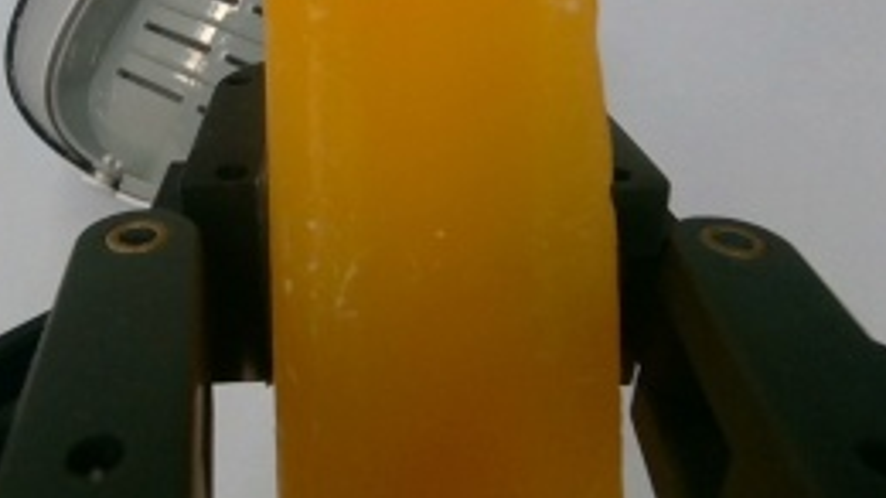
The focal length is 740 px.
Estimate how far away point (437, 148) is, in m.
0.07
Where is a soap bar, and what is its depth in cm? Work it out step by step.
Position in the image: (441, 220)
Edges: (271, 147), (605, 138)
Apparent span = sqrt((605 - 271)**2 + (147 - 138)**2) = 334 px
Actual span ~ 3.4 cm
Depth = focal length * actual span / apparent span = 740 * 3.4 / 334 = 7.5 cm
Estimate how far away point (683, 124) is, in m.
0.24
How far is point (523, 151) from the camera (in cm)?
7.5
